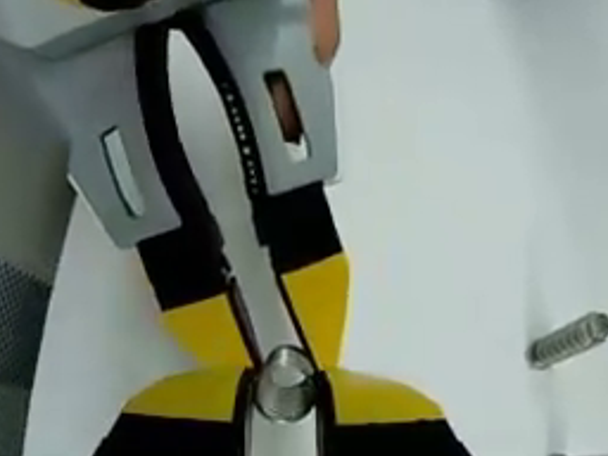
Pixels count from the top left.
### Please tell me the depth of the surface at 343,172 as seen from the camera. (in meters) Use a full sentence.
The surface at 343,172 lies at roughly 0.280 m from the camera.

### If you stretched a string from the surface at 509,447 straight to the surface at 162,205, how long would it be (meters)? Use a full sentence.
As the crow flies, the surface at 509,447 to the surface at 162,205 is 0.203 m.

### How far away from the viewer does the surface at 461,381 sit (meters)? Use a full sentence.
In this image, the depth of the surface at 461,381 is roughly 0.235 m.

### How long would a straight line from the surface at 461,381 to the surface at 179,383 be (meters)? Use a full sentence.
The surface at 179,383 lies at a distance from the surface at 461,381 of about 0.173 m.

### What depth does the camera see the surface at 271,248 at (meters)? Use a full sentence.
The surface at 271,248 is at a depth of 0.148 m.

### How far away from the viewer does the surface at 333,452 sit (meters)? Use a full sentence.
From where the picture was taken, the surface at 333,452 is about 0.084 m away.

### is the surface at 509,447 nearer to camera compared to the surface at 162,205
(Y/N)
N.

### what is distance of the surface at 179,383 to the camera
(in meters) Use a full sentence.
The surface at 179,383 lies at roughly 0.104 m from the camera.

